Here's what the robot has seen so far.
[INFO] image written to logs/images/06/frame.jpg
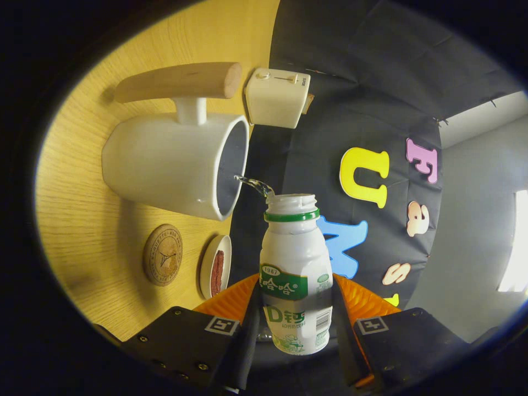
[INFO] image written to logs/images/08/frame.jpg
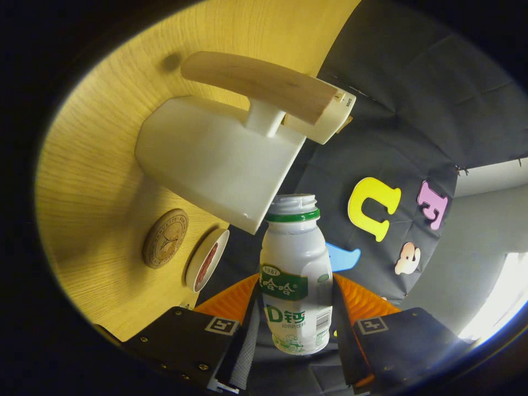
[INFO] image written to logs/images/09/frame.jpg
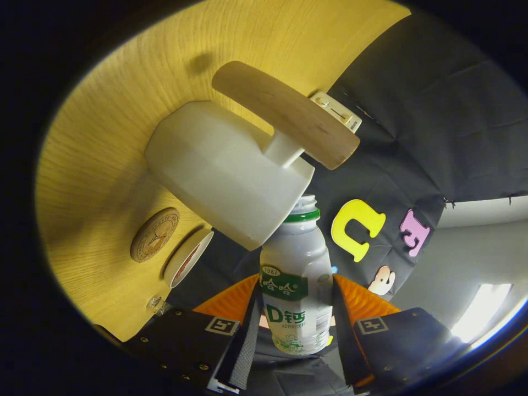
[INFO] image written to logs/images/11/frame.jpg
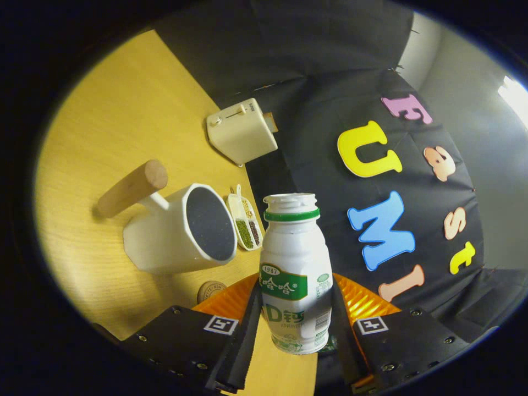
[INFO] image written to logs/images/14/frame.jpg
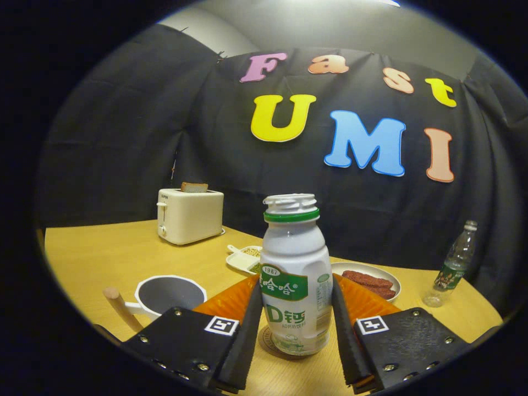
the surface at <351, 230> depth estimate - 61.3 cm.
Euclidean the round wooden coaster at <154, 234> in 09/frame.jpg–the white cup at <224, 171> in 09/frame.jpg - 13.5 cm.
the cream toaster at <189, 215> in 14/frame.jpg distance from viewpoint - 49.7 cm.
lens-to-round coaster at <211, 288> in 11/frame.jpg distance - 19.8 cm.
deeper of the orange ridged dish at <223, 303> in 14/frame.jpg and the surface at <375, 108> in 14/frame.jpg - The surface at <375, 108> in 14/frame.jpg.
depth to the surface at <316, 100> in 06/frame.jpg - 76.0 cm.
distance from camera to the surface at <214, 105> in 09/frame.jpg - 9.5 cm.
